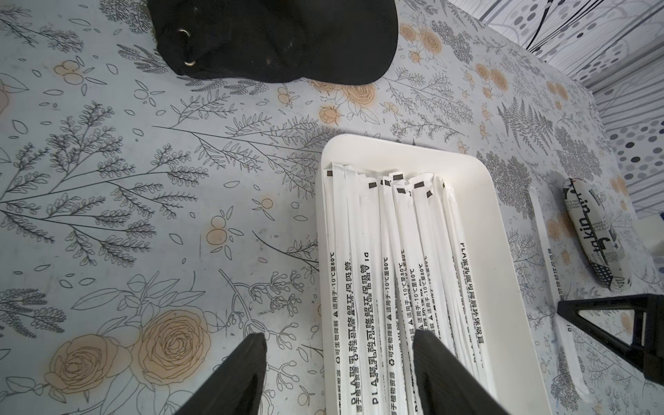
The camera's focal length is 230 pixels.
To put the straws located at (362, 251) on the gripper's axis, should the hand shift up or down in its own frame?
down
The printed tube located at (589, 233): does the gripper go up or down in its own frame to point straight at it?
down
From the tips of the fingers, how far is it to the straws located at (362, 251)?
10 cm
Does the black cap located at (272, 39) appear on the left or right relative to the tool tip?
left
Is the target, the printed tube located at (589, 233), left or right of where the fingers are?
right
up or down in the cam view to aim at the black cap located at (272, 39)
up
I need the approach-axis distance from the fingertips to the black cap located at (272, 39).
16 cm
